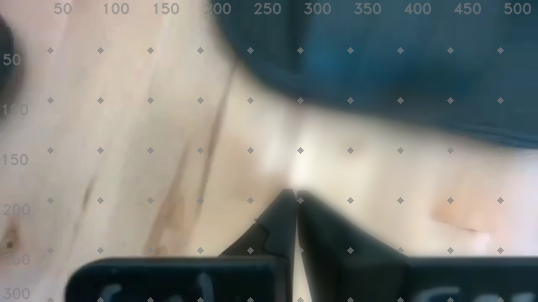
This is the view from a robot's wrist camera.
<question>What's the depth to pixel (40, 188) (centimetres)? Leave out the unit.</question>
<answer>13.3</answer>
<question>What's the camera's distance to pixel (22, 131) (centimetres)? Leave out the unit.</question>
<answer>13.3</answer>
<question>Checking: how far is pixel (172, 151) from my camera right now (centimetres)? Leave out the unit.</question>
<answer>14.3</answer>
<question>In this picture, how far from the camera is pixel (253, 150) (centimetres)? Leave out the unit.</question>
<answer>15.0</answer>
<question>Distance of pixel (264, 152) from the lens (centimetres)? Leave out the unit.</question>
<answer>15.1</answer>
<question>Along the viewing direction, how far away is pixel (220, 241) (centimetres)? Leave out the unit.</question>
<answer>14.6</answer>
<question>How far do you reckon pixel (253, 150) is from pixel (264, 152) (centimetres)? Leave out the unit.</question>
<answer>0.6</answer>
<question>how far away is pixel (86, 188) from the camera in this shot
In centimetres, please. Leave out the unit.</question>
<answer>13.7</answer>
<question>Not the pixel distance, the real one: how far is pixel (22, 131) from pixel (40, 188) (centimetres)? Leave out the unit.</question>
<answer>2.9</answer>
